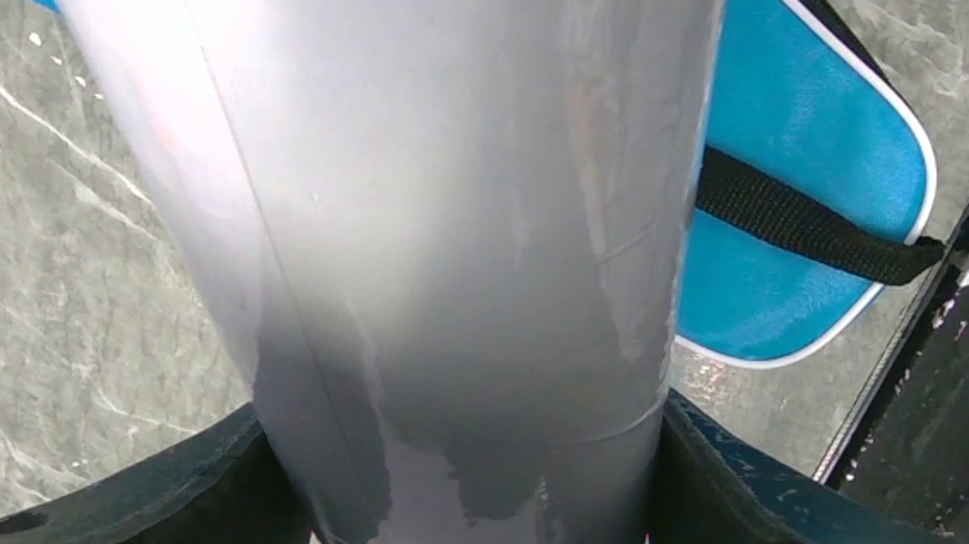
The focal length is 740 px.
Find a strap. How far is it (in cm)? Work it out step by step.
Location: (743, 195)
Endpoints: (802, 255), (823, 204)
Apparent size = √((823 - 802)² + (255 - 204)²) = 55 px
Actual size ≈ 1.7 cm
Distance from the camera = focal length · actual size / apparent size = 740 · 1.7 / 55 = 22.9 cm
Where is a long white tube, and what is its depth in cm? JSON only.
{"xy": [399, 67], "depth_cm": 5.9}
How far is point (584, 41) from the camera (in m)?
0.06
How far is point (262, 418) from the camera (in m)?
0.10
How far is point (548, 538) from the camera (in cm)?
10.5
